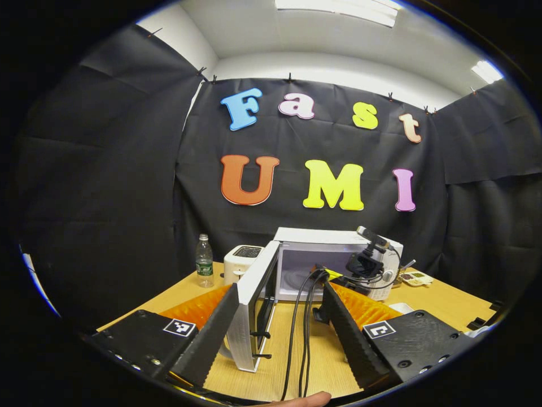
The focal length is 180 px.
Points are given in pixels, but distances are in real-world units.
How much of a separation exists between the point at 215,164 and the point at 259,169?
24.7 cm

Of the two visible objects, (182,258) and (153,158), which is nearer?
(153,158)

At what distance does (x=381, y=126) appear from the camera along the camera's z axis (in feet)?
3.07

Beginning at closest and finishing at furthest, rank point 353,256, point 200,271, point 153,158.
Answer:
1. point 353,256
2. point 200,271
3. point 153,158

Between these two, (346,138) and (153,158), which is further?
(346,138)

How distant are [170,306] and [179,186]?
718 mm

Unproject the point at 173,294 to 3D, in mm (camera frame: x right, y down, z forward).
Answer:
(-331, 334, 463)

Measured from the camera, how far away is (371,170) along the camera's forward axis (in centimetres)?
92.8

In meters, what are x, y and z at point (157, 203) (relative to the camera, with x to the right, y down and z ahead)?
(-0.577, -0.004, 0.783)

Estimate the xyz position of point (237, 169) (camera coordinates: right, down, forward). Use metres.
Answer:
(-0.182, -0.204, 0.942)

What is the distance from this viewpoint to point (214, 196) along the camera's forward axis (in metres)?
0.93

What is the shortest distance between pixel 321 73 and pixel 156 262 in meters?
1.74

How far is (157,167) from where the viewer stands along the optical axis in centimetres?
77.2

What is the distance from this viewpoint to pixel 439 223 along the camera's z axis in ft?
2.64

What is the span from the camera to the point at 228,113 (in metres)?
0.96

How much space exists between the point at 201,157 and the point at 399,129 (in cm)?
129.6

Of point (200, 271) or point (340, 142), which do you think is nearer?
point (200, 271)

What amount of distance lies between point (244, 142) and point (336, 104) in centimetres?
65.0

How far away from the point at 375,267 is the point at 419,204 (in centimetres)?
86.8

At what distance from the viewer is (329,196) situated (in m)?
0.93

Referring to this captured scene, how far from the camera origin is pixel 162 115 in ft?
2.40

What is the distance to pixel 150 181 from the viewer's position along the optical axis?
29.15 inches

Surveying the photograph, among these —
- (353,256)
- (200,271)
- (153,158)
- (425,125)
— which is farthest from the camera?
(425,125)
